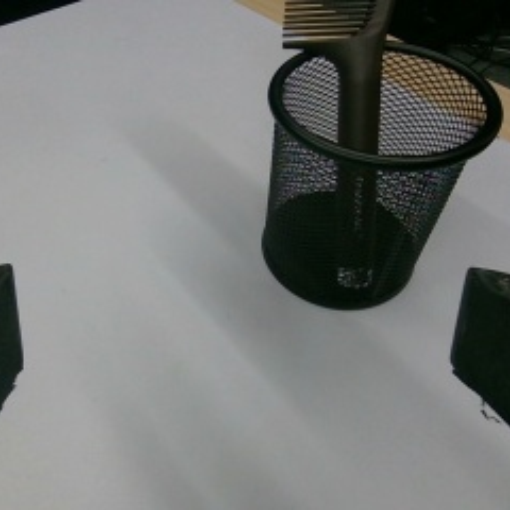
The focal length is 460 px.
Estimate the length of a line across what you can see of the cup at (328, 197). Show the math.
Physical span ≈ 12.4 cm
Edges: (280, 280), (418, 48)
Span in pixels = sqrt((418 - 280)^2 + (280 - 48)^2) = 270 px
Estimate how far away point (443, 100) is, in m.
0.205
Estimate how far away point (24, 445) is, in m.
0.201
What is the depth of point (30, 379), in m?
0.220
